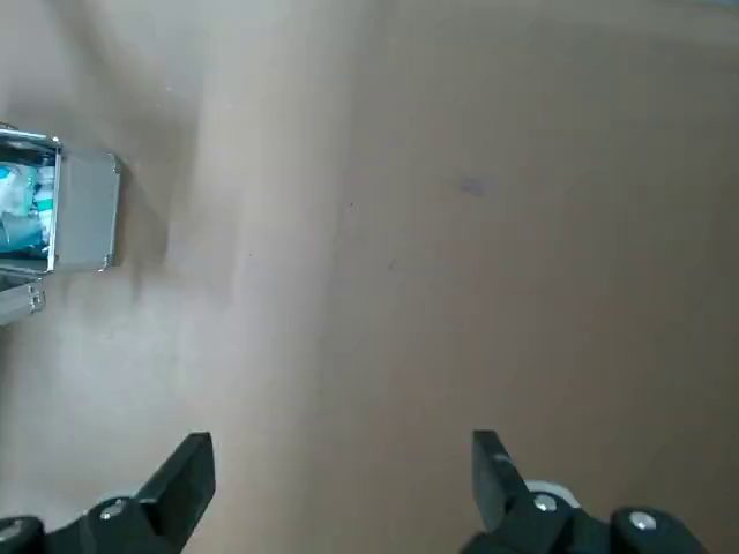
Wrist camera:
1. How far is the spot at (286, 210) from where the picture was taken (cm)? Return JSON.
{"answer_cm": 61.1}
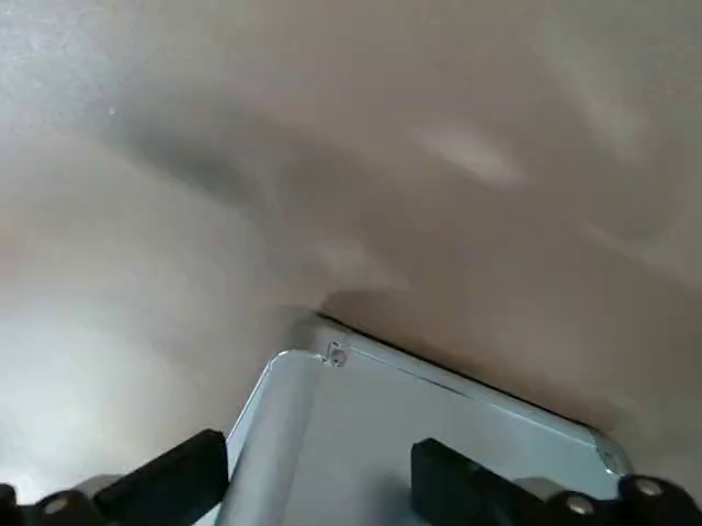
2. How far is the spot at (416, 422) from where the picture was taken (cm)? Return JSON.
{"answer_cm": 15.1}
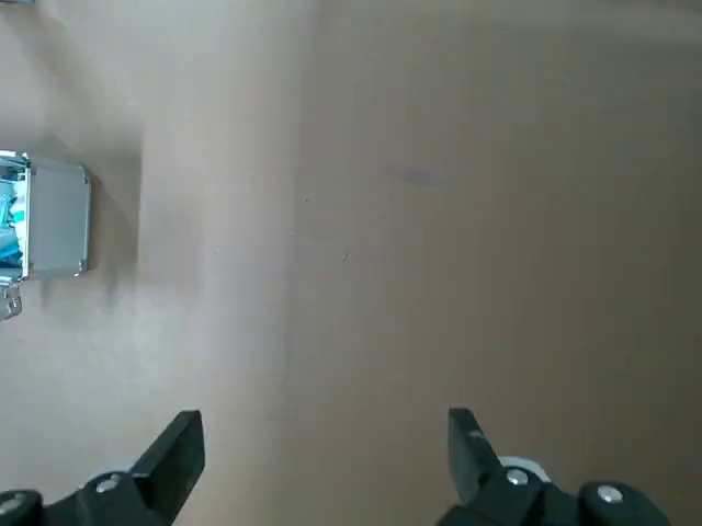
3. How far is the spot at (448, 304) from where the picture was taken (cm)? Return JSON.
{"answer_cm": 61.0}
